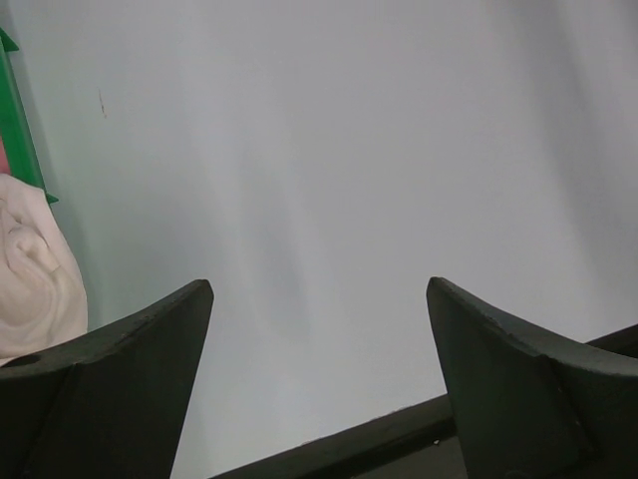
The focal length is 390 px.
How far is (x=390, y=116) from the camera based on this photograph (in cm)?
38.1

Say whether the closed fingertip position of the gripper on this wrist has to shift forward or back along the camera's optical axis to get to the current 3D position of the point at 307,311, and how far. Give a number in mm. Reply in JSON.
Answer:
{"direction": "forward", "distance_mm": 186}

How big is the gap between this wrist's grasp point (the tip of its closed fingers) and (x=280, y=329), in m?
0.191

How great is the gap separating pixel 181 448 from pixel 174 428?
22.3cm

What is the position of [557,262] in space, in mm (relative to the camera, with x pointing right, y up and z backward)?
(254, -27, -409)

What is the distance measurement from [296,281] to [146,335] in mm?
244

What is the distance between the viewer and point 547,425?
0.071 meters

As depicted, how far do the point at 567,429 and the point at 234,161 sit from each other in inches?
12.30

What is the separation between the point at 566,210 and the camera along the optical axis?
1.382ft

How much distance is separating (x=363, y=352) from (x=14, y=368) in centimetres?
30.2

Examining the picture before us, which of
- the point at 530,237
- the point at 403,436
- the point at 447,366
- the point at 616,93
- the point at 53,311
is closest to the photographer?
the point at 447,366

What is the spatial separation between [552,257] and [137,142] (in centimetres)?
42.3

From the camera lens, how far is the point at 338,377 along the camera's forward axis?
0.335 m

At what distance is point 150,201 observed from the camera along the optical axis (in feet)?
1.029

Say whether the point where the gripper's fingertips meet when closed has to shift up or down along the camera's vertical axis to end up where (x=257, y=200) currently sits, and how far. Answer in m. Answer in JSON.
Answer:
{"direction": "up", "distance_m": 0.051}

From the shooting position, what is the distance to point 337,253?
0.349 m

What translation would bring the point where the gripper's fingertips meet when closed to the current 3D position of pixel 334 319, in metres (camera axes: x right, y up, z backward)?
(0.013, -0.054, -0.191)

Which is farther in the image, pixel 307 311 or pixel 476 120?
pixel 476 120

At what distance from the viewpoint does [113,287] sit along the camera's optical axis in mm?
298

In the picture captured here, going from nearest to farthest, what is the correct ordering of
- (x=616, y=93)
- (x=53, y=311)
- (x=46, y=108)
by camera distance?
(x=53, y=311) < (x=46, y=108) < (x=616, y=93)

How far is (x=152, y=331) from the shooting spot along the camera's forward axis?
0.098 m

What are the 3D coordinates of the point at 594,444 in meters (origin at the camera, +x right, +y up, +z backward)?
(0.044, -0.033, -0.061)

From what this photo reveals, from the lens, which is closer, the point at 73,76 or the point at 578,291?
the point at 73,76

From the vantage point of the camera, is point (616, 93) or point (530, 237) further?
point (616, 93)

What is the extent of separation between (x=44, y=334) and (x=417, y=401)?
0.295m

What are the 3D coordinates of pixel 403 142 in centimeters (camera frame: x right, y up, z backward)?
(8.1, 9.5, -38.1)

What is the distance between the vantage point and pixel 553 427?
69mm
